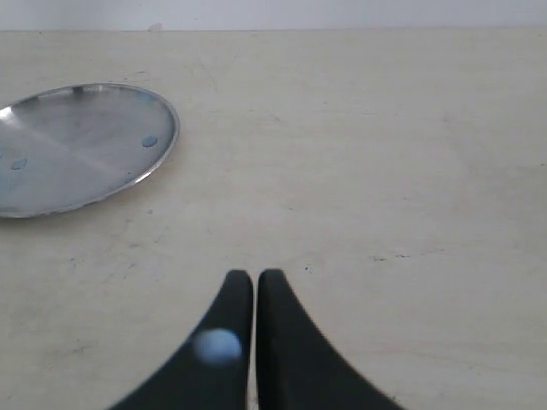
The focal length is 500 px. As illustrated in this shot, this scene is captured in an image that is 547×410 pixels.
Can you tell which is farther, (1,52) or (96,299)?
(1,52)

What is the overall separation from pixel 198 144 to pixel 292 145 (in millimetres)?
87

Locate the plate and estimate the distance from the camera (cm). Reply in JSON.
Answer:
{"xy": [72, 152], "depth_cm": 45.0}

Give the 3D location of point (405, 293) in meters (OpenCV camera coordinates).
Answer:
(0.083, 0.055, 0.322)

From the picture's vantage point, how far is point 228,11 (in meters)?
0.63

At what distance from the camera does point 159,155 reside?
17.06 inches

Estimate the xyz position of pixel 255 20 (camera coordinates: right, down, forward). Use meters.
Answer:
(-0.023, -0.240, 0.636)

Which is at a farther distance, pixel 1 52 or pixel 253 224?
pixel 1 52

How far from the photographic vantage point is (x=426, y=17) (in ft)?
2.03

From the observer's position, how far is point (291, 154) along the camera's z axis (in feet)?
1.44

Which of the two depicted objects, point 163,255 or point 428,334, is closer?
point 428,334

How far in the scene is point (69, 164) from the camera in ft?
1.43

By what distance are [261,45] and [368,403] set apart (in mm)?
592

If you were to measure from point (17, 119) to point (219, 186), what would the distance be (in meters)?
0.23

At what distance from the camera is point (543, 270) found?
0.33 m

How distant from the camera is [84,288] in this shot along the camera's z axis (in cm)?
33.5

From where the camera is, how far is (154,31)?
2.153ft

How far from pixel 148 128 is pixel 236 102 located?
95mm
